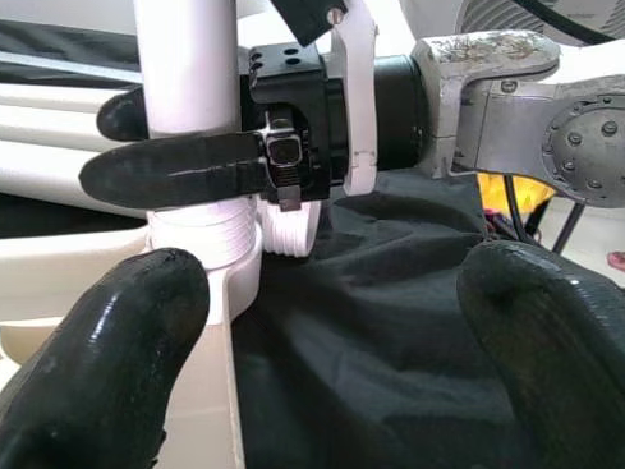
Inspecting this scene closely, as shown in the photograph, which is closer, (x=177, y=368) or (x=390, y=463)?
(x=177, y=368)

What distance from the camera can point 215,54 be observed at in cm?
18.4

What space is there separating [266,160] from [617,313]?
139 millimetres

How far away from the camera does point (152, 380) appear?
0.233 ft

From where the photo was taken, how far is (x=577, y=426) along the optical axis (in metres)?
0.07

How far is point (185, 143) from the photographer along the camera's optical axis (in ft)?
0.61

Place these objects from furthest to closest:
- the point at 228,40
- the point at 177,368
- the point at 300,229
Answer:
1. the point at 300,229
2. the point at 228,40
3. the point at 177,368

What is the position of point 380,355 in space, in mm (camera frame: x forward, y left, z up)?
(256, -33, -60)

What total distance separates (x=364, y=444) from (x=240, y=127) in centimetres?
14.2

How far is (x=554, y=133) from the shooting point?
0.640 ft

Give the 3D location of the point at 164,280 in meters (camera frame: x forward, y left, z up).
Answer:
(0.083, 0.024, -0.007)

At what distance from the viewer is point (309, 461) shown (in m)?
0.21

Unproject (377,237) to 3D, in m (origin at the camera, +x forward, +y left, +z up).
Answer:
(0.338, -0.042, -0.002)

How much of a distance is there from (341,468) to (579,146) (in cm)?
15.4

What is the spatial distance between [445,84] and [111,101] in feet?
0.43

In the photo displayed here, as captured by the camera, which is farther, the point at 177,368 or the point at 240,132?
the point at 240,132

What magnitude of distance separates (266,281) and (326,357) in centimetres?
6.1

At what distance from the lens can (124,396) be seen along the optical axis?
63 mm

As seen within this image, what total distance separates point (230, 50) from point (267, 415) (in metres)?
0.15

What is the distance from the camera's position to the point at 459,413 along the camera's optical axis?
23.7 cm

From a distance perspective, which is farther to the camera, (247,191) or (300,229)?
(300,229)

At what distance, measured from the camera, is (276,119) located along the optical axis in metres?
0.19

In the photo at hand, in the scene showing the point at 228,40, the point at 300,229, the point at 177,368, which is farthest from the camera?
the point at 300,229
